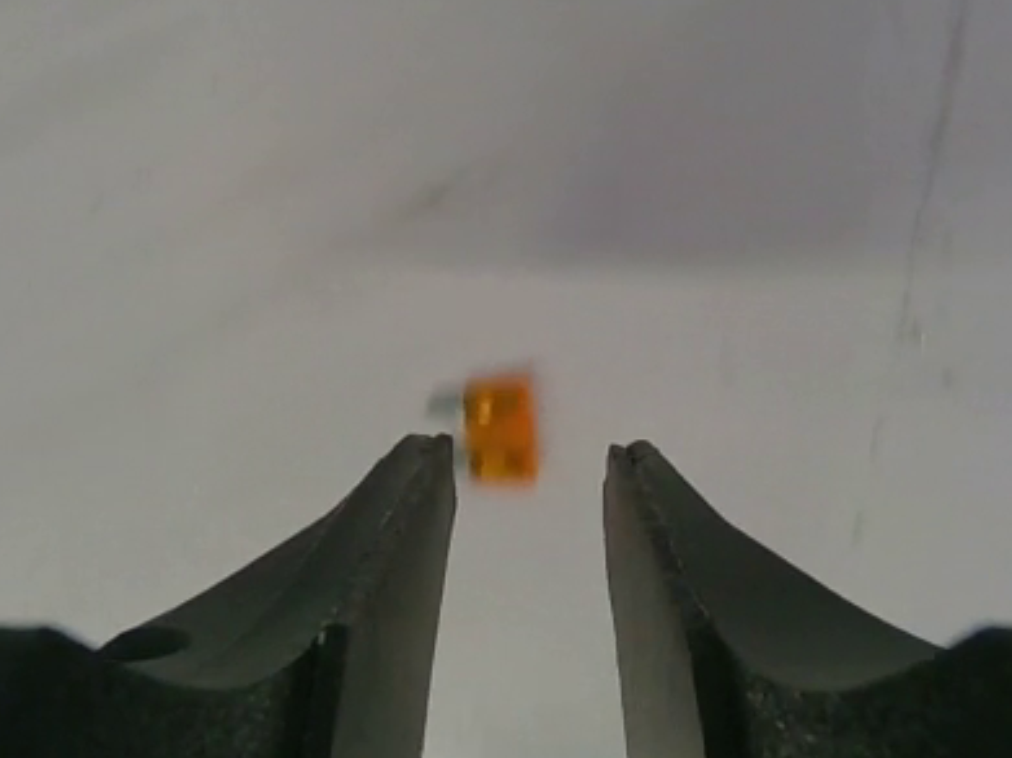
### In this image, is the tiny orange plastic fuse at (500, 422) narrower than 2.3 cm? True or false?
True

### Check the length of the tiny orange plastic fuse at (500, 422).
The longest side of the tiny orange plastic fuse at (500, 422) is approximately 2.0 cm.

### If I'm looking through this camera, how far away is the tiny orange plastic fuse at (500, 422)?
The tiny orange plastic fuse at (500, 422) appears at a camera distance of 18.1 cm.

